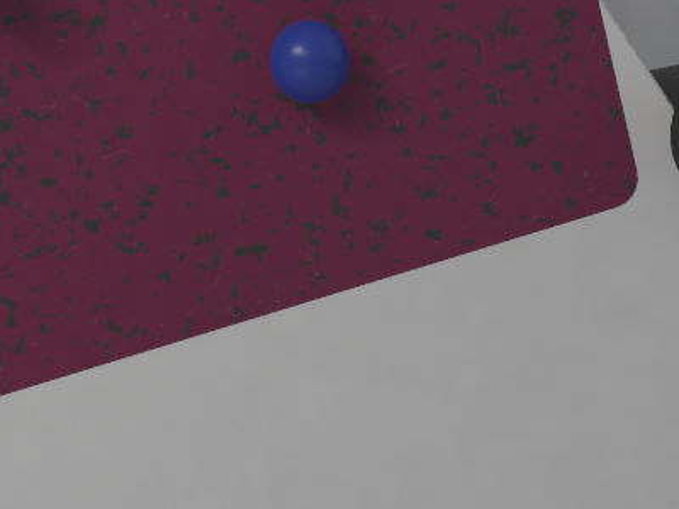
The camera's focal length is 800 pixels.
The spot at pixel (498, 399) vs the ball at (309, 61): how much deeper into the scene is the first (centimeters)?
7.9

Tell me the distance between the camera and the spot at pixel (562, 251). Measure in centimeters.
48.5

Give the 3D distance separating the ball at (309, 61) and the spot at pixel (253, 109). Measure in centimeters.
5.8

How far is the spot at pixel (0, 219) located from the spot at pixel (438, 111) (centimeters)?
26.1

Where along the depth axis is the spot at pixel (0, 219), counting from the camera (centimeters)?
46.0

I'd like the distance from the camera to the spot at pixel (579, 51). Measure in centimeters.
46.9

How far does the camera sit from the spot at pixel (253, 109) (centimeters)?
46.1

What's the camera depth reading for the spot at pixel (438, 111) (centimeters)?
46.8

